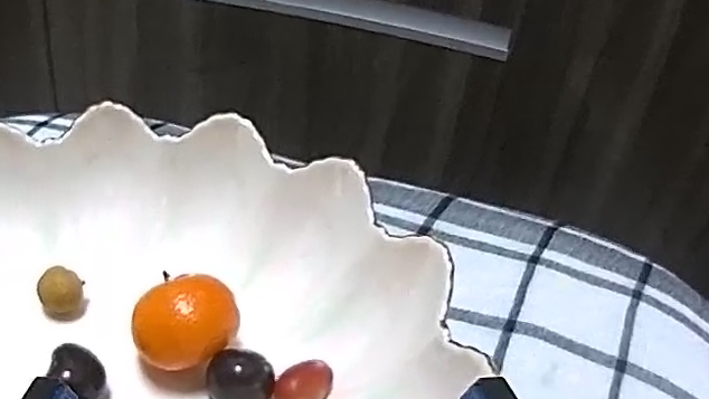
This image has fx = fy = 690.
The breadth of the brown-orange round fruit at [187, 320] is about 0.045 metres.
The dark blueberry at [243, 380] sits 0.271 metres from the camera.
